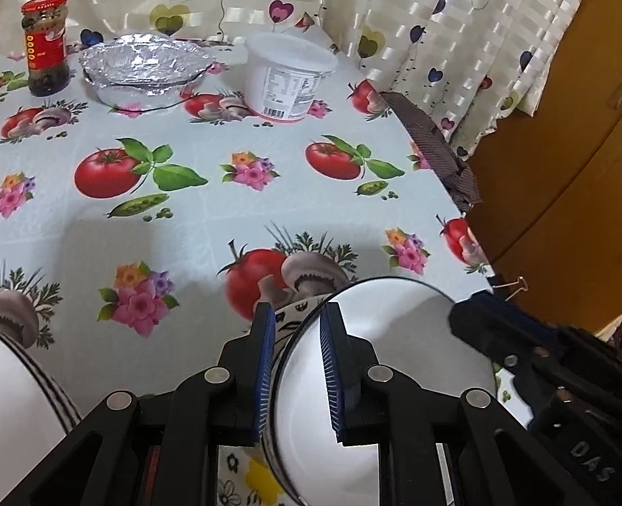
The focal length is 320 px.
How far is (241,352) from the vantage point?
9.3cm

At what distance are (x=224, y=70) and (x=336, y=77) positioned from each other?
0.593 feet

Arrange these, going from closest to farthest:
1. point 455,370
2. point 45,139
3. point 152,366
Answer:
point 455,370
point 152,366
point 45,139

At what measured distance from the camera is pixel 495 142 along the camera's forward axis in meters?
0.856

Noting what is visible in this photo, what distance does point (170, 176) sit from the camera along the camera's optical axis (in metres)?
0.274

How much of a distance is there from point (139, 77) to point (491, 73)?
85.5cm

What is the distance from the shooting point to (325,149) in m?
0.375

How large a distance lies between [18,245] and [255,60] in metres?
0.313

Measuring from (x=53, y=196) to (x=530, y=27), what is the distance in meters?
1.011

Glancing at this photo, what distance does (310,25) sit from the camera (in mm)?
500

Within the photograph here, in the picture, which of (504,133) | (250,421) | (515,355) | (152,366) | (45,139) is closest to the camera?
(250,421)

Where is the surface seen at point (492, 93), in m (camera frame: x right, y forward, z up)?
(0.515, 0.712, 0.432)

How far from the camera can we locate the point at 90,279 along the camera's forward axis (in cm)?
19.4

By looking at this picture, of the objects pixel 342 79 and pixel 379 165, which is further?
pixel 342 79

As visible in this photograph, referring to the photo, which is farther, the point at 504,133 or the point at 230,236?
the point at 504,133

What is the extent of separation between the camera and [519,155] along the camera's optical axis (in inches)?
31.63

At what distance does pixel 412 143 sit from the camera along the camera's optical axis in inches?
16.12

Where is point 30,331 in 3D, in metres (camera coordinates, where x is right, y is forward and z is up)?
(-0.192, 0.154, -0.059)

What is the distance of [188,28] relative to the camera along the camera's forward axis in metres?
0.441

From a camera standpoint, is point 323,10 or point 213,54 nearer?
point 213,54

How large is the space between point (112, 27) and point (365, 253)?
0.546 metres

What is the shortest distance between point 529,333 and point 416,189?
297 mm

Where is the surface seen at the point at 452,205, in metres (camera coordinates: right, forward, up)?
(0.180, 0.379, 0.058)
